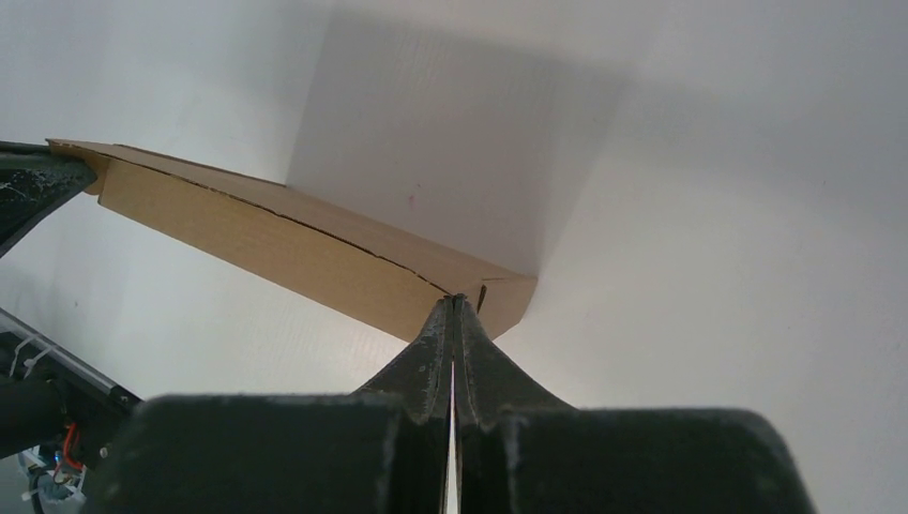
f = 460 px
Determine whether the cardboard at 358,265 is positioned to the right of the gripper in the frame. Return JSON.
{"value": false}
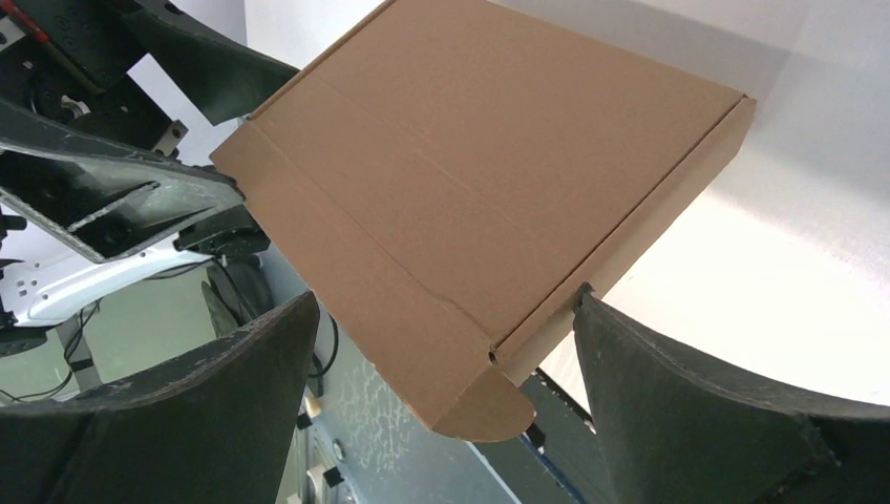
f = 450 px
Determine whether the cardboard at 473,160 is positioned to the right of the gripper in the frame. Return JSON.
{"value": true}
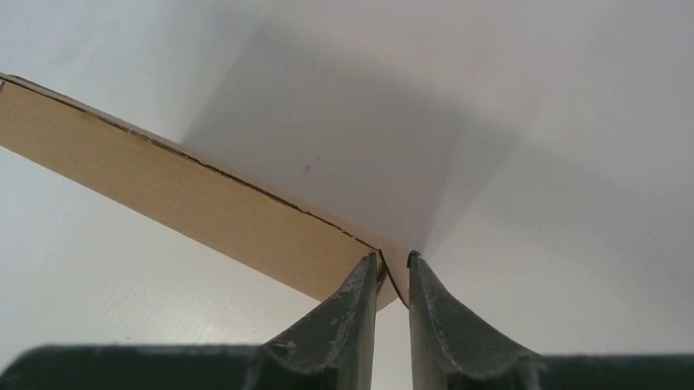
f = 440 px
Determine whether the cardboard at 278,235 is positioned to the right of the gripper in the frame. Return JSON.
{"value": false}
